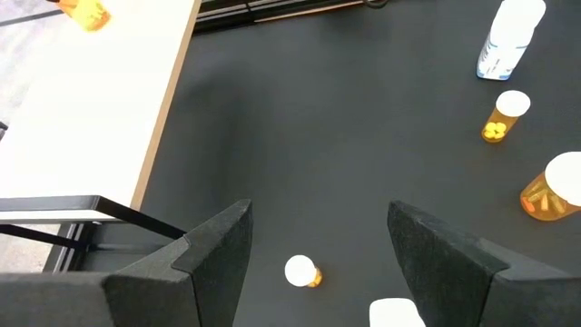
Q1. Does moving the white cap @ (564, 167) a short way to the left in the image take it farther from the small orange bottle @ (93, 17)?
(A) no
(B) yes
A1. (A)

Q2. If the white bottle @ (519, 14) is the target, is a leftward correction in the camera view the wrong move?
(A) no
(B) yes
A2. (B)

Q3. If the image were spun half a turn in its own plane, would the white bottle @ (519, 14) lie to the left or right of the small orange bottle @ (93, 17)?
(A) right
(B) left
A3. (B)

